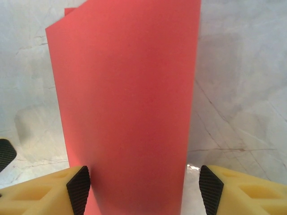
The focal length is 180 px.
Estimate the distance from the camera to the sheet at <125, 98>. 3.6 inches.
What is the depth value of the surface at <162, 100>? 3.4 inches.
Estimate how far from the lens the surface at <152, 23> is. 3.1 inches.
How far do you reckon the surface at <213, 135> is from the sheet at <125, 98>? 1.9 inches.
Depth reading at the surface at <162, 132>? 3.6 inches.
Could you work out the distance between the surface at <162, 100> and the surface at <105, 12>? 2.0 inches.
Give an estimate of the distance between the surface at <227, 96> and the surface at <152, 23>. 1.9 inches.
